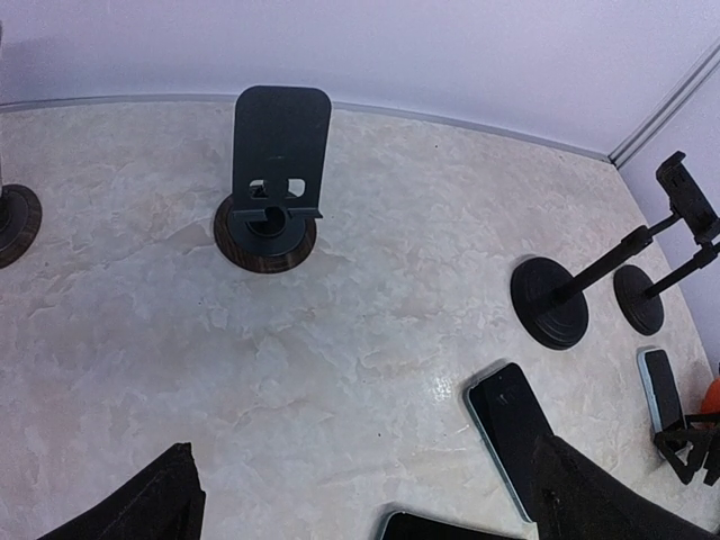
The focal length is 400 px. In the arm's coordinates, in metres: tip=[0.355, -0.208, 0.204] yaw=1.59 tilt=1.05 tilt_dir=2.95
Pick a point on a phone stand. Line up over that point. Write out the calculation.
Phone stand: pixel (276, 146)
Spot straight below the gripper: (272, 481)
Error right in the picture ≈ -0.031 m
Error up in the picture ≈ 0.211 m
Picture right, in the arm's axes = (cos(yaw), sin(yaw)) = (cos(1.59), sin(1.59)) = (-0.019, 1.000)
Picture up, in the arm's axes = (-sin(yaw), cos(yaw)) = (-1.000, -0.019)
Move = error right * picture right + error up * picture up = -0.031 * (-0.019, 1.000) + 0.211 * (-1.000, -0.019) = (-0.210, -0.035) m
Target = tip + move = (0.355, -0.208) + (-0.210, -0.035) = (0.145, -0.243) m
Distance to move = sqrt((-0.210)^2 + (-0.035)^2) = 0.213 m
Lined up already (within 0.02 m)? 0.213 >= 0.02, so no
